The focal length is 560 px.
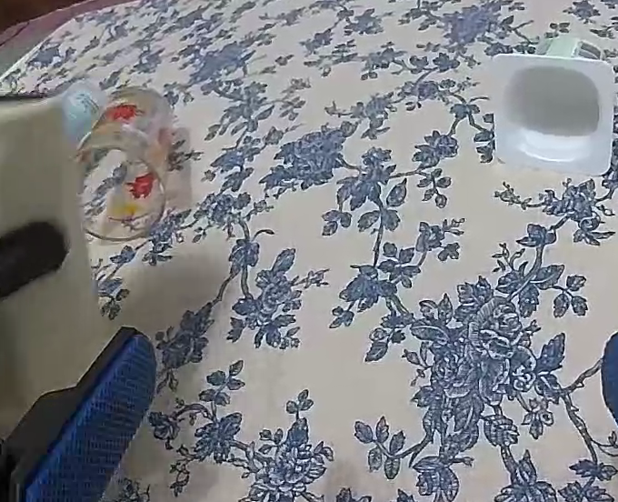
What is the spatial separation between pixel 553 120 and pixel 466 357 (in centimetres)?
13.0

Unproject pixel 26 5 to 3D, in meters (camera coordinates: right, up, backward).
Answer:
(-0.977, 0.777, -1.582)

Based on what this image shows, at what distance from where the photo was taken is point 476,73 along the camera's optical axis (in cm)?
35.5

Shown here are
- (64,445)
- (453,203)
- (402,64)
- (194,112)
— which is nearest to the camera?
(64,445)

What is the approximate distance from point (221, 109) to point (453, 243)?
23.6 cm

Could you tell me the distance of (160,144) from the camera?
339mm

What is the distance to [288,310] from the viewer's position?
0.257 metres

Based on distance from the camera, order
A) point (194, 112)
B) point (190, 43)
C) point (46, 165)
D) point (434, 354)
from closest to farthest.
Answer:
point (46, 165), point (434, 354), point (194, 112), point (190, 43)

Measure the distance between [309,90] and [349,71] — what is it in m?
0.034

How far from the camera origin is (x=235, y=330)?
10.14 inches

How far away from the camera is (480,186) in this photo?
10.90 inches

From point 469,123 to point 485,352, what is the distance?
16.2 centimetres

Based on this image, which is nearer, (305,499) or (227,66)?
(305,499)

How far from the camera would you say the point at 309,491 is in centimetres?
19.1

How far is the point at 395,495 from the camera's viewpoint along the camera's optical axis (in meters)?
0.181

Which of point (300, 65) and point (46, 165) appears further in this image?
point (300, 65)

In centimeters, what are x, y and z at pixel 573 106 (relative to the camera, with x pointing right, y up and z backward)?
(12.7, 6.8, -24.3)

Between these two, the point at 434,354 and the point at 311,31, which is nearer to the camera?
the point at 434,354

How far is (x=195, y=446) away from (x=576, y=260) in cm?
18.0

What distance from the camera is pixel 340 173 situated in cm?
32.0

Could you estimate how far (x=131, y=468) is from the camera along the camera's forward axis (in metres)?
0.218

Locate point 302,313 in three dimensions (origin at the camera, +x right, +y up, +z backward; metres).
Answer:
(-0.003, -0.028, -0.254)

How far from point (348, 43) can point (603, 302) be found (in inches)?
12.56
